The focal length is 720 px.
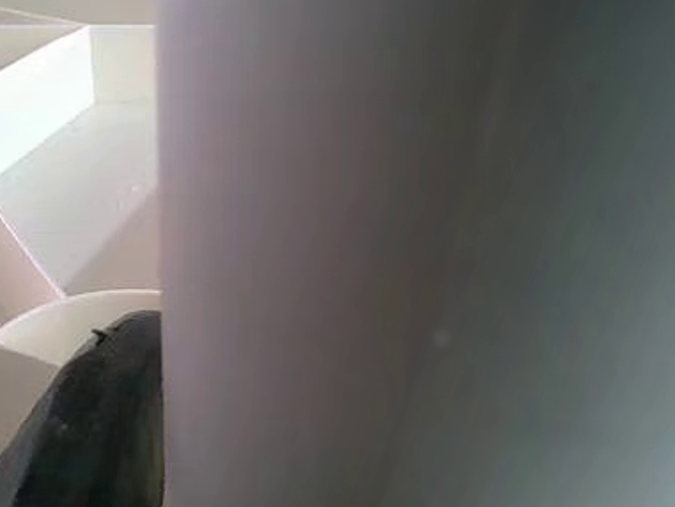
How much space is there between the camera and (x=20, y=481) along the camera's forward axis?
0.057 meters

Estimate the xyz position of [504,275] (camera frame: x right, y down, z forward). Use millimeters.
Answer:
(12, 2, 52)

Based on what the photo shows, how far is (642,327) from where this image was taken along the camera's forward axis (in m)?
0.055

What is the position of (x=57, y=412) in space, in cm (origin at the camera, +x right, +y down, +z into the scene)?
(-2.6, 1.5, 6.3)

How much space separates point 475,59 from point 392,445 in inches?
1.18

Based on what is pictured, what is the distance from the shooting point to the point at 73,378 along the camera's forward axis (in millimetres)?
67

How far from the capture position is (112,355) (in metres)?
0.071

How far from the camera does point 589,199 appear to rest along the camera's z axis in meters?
0.050

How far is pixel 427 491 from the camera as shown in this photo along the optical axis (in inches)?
2.32

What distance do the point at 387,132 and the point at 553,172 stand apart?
0.011 meters

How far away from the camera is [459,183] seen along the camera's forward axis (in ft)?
0.159

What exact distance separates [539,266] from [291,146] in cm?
1.9

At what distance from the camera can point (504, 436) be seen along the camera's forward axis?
0.058 m

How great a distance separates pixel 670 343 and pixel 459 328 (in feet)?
0.055

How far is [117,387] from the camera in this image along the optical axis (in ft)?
0.218

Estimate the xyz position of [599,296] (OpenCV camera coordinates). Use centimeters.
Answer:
(1.9, 0.3, 5.3)
